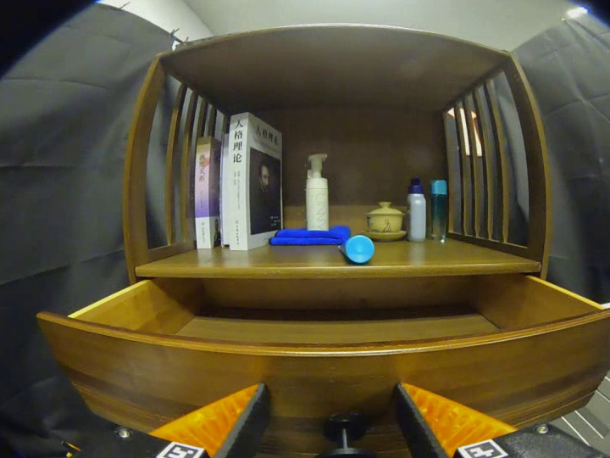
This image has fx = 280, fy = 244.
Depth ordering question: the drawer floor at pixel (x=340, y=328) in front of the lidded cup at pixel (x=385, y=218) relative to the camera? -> yes
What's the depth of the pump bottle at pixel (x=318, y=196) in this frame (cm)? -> 54.1 cm
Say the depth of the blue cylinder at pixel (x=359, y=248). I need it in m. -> 0.296 m
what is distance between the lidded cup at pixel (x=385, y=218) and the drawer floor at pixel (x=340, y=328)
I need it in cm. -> 25.6 cm
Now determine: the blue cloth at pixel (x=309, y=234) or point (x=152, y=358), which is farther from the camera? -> the blue cloth at pixel (x=309, y=234)
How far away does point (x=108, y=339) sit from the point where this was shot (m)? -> 0.139 m
